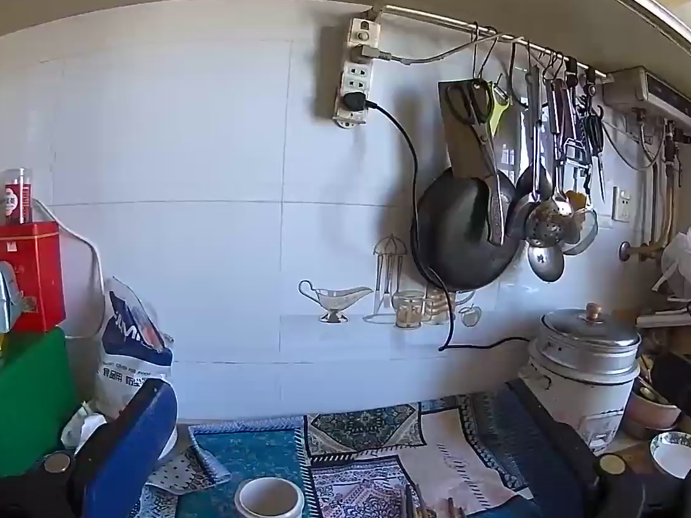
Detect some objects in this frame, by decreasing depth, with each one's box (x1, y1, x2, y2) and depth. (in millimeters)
1. black frying pan: [411, 168, 521, 291], 634 mm
2. black scissors: [583, 103, 605, 201], 618 mm
3. white power strip: [332, 17, 380, 128], 582 mm
4. black scissors: [445, 78, 495, 146], 579 mm
5. blue white plastic bag: [94, 278, 173, 417], 532 mm

